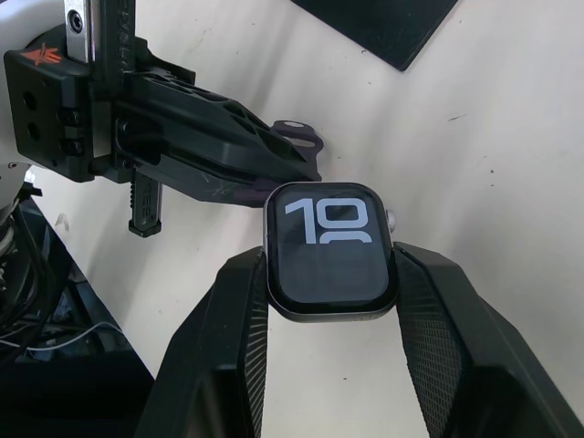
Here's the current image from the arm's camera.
Input: I want to know how far the point at <118, 103> is from the point at <439, 88>. Use cm. Round it. Reply in plain English.
Output: roughly 12 centimetres
Input: closer to camera: the point at <350, 378> or the point at <381, 108>? Reply in plain English.
Output: I'd say the point at <350, 378>.
Input: I'd like the distance from the camera to the point at <148, 327>. Use cm. Round it. Reply in plain English.
Output: Roughly 25 centimetres from the viewpoint.
Input: From the camera's point of view, is the point at <344, 178> more than 40 centimetres away?
Output: No.
Input: How far back from the lens is the point at <118, 103> in cm? Round it. Reply in plain English.
Output: It's about 11 centimetres away.
